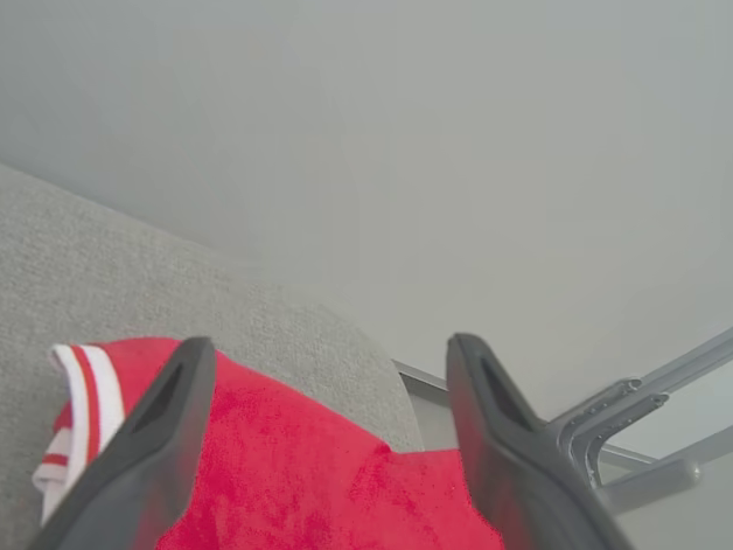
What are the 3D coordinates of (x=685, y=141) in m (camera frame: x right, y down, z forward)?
(0.300, -0.125, 0.568)

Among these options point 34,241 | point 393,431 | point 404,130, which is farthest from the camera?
point 404,130

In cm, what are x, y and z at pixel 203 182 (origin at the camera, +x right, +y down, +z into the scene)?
(-15.8, -8.9, 54.9)

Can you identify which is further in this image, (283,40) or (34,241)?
(283,40)

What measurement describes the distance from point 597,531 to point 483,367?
35 millimetres

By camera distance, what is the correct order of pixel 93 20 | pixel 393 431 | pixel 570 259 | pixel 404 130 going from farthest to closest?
pixel 570 259, pixel 404 130, pixel 93 20, pixel 393 431

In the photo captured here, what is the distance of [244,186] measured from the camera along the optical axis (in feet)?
1.823

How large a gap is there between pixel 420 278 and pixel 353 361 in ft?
1.060

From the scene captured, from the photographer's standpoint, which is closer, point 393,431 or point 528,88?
point 393,431

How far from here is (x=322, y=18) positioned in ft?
1.525

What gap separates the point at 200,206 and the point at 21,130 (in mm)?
170

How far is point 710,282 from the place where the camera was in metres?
0.696

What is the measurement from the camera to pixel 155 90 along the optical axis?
487 mm

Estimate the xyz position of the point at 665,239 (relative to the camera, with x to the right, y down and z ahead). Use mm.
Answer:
(322, -37, 647)

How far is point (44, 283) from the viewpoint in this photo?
24.8 cm

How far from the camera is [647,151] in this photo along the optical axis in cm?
57.3

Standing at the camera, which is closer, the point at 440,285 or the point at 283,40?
the point at 283,40

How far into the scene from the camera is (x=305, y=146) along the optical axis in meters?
0.535

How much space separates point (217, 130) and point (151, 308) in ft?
0.929

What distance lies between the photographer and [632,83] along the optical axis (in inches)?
20.68

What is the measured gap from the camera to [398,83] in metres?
0.506

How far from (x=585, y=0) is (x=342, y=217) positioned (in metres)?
0.278

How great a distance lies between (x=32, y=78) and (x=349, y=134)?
27.6 cm
